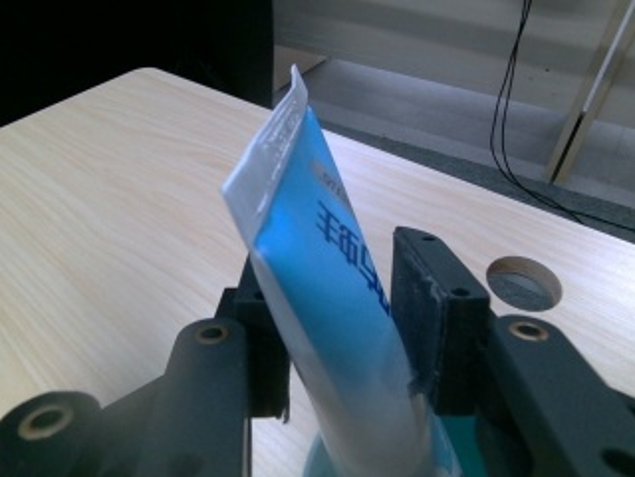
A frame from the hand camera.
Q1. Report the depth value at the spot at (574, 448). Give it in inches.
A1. 1.9 inches.

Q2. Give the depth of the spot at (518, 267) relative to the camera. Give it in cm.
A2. 32.6 centimeters.

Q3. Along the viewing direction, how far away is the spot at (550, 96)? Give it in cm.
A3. 125.1 centimeters.

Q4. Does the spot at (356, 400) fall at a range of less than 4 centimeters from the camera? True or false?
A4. False.

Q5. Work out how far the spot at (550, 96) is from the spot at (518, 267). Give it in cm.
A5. 114.3 centimeters.

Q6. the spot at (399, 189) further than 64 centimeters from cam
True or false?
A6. False.

